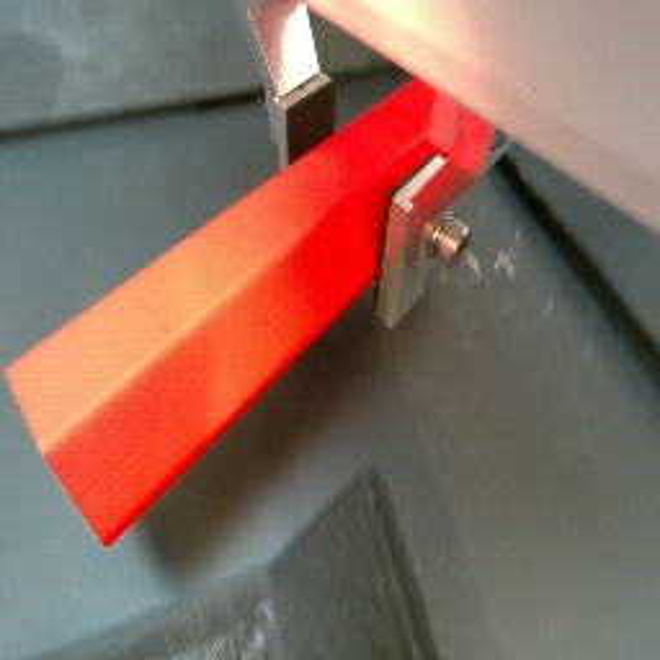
Compute the depth of the spot at pixel (x=511, y=418) in camera coordinates. Measure in mm. Digits only.
=> 143
The spot at pixel (x=581, y=375) and the spot at pixel (x=19, y=34): how much farther off is the second one? Measure in mm. Digits only.
=> 63
How much distance lies between the spot at pixel (x=511, y=418) and the spot at pixel (x=34, y=372), point to point? Measure in mm. Digits only.
=> 142
i need the depth for the spot at pixel (x=604, y=434)
Measure in mm. Digits only.
=> 141
Find the depth of the spot at pixel (x=315, y=465). Measure in mm. Digits only.
=> 135
